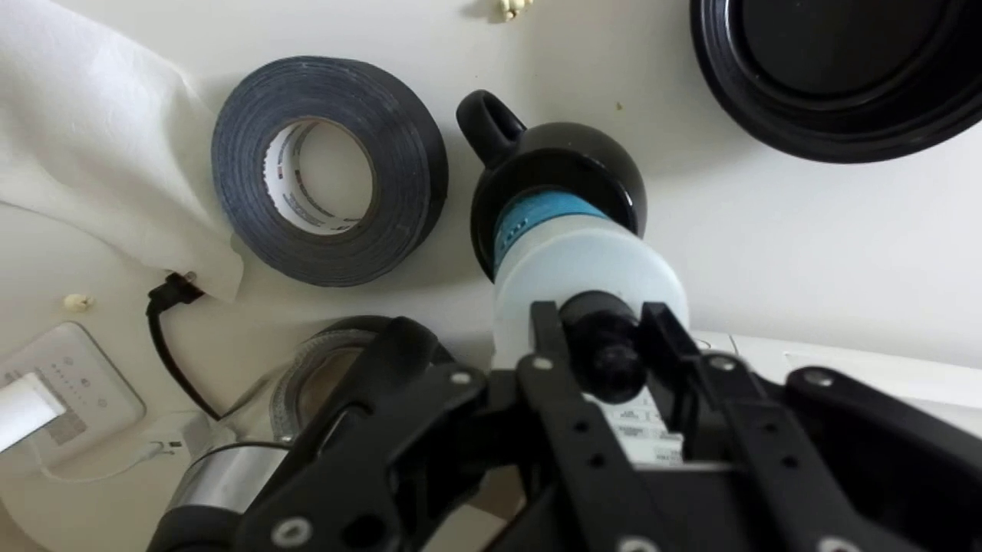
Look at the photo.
1. Which side of the tape at [328, 248] is the dark mug at [554, 156] on, left or right?
Right.
2. A graduated filter darkens the photo progressively toward its top edge. Which of the dark mug at [554, 156] or the tape at [328, 248] gets darkened more?
The dark mug.
